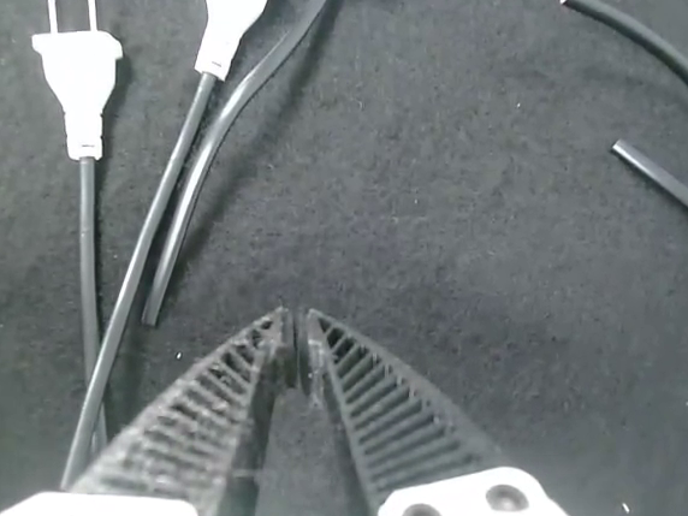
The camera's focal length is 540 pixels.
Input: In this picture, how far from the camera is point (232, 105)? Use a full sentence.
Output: The distance from the camera to point (232, 105) comes out to 16.8 centimetres.
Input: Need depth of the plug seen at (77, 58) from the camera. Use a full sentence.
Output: The plug seen at (77, 58) appears at a camera distance of 16.7 centimetres.
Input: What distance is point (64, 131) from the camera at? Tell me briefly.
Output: The camera is separated from point (64, 131) by 17.6 centimetres.
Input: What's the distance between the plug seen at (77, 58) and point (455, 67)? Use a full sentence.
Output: As the crow flies, the plug seen at (77, 58) to point (455, 67) is 11.8 centimetres.
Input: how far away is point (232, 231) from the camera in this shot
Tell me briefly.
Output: Point (232, 231) is at a depth of 17.1 centimetres.
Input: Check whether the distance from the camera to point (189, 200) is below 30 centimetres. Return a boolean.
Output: true
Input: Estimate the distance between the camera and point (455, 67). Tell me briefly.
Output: Along the camera's viewing axis, point (455, 67) is 17.7 centimetres out.
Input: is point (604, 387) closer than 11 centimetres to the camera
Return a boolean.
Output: false
